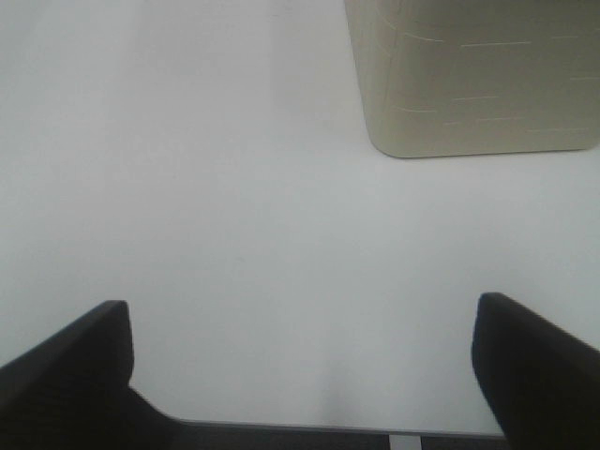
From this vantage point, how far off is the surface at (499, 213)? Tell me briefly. Maybe 389 mm.
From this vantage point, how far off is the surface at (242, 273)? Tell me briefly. Maybe 363 mm.
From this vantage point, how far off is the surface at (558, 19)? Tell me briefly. Maybe 291 mm.
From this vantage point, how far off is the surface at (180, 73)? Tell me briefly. Maybe 493 mm.
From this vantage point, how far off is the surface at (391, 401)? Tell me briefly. Maybe 309 mm.
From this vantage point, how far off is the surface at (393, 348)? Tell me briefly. Maybe 328 mm.
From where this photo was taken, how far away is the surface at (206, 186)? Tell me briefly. Close to 411 mm.
